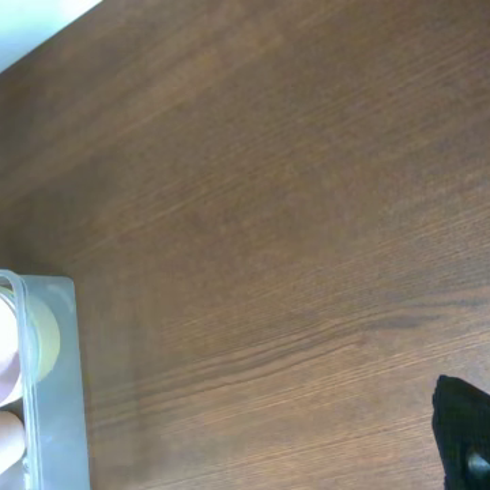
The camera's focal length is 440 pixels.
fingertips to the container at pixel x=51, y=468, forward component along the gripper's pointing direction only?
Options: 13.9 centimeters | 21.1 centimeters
21.1 centimeters

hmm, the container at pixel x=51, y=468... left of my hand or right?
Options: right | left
left

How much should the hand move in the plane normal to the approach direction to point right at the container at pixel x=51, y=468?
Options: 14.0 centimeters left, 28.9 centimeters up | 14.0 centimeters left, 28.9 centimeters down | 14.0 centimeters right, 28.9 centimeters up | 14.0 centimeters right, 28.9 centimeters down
14.0 centimeters left, 28.9 centimeters down

